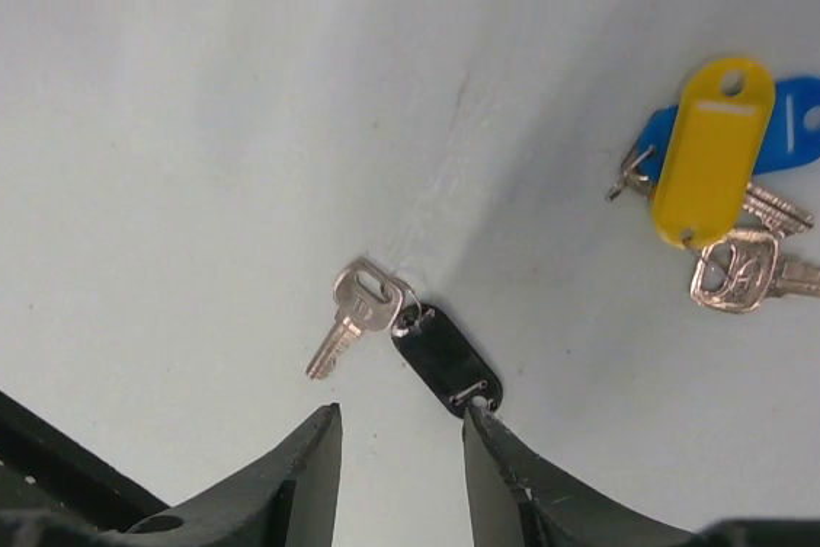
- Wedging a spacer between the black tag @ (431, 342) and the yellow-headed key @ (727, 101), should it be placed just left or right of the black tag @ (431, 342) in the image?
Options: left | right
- right
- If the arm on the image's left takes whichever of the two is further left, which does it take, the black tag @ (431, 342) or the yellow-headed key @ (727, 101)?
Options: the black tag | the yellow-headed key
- the black tag
